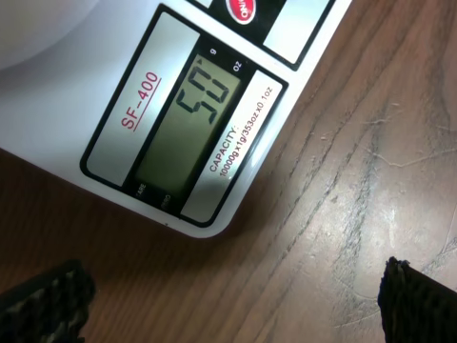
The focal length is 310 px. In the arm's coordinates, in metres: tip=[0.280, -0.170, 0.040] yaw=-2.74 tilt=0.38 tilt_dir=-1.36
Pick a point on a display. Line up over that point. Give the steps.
Display: pixel (202, 99)
Spot straight below the gripper: (228, 233)
Error right in the picture ≈ -0.012 m
Error up in the picture ≈ 0.059 m
Picture right, in the arm's axes = (cos(yaw), sin(yaw)) = (cos(-2.74), sin(-2.74)) = (-0.920, -0.391)
Picture up, in the arm's axes = (-sin(yaw), cos(yaw)) = (0.391, -0.920)
Move = error right × picture right + error up × picture up = -0.012 × (-0.920, -0.391) + 0.059 × (0.391, -0.920) = (0.034, -0.050) m
New position = tip + move = (0.280, -0.170) + (0.034, -0.050) = (0.314, -0.220) m
Distance to move = √(0.034² + (-0.050)²) = 0.060 m
Lined up before the move (within 0.02 m)? 0.060 ≥ 0.02, so no
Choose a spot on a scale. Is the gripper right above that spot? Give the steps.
Scale: pixel (145, 110)
Spot straight below the gripper: (228, 233)
Error right in the picture ≈ -0.033 m
Error up in the picture ≈ 0.054 m
Picture right, in the arm's axes = (cos(yaw), sin(yaw)) = (cos(-2.74), sin(-2.74)) = (-0.920, -0.391)
Picture up, in the arm's axes = (-sin(yaw), cos(yaw)) = (0.391, -0.920)
Move = error right × picture right + error up × picture up = -0.033 × (-0.920, -0.391) + 0.054 × (0.391, -0.920) = (0.051, -0.037) m
New position = tip + move = (0.280, -0.170) + (0.051, -0.037) = (0.331, -0.207) m
Distance to move = √(0.051² + (-0.037)²) = 0.063 m
Lined up (within 0.02 m)? 0.063 ≥ 0.02, so no
